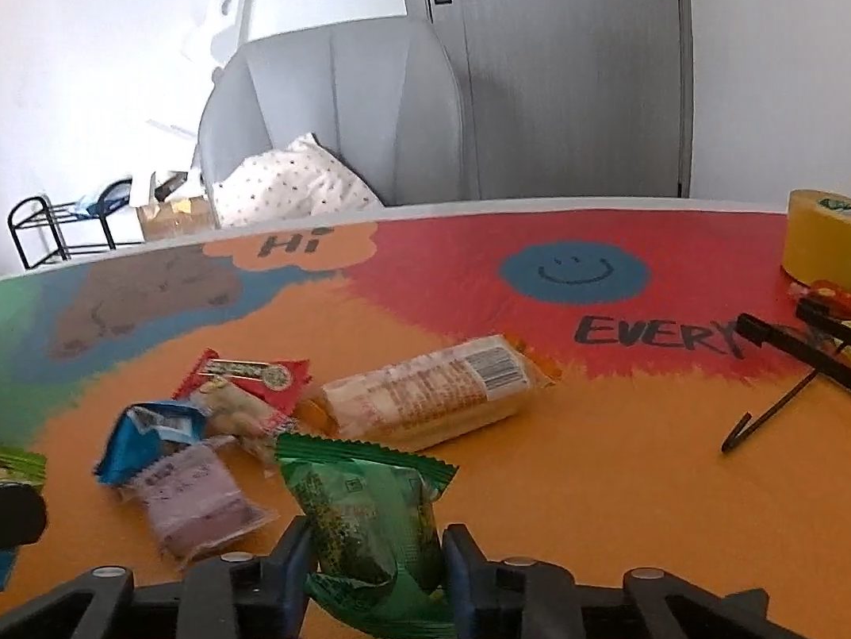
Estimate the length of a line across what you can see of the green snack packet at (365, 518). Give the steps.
Actual span ≈ 4.4 cm
Endpoints: (364, 632), (366, 444)
Apparent span = √((366 − 364)² + (632 − 444)²) = 188 px
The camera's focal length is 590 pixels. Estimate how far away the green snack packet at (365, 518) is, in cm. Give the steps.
Distance = focal length × actual span / apparent span = 590 × 4.4 / 188 = 13.8 cm
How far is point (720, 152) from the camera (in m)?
1.403
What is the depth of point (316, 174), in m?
0.937
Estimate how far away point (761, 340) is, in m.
0.261
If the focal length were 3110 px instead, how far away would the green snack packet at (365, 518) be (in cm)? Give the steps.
Distance = focal length × actual span / apparent span = 3110 × 4.4 / 188 = 72.8 cm
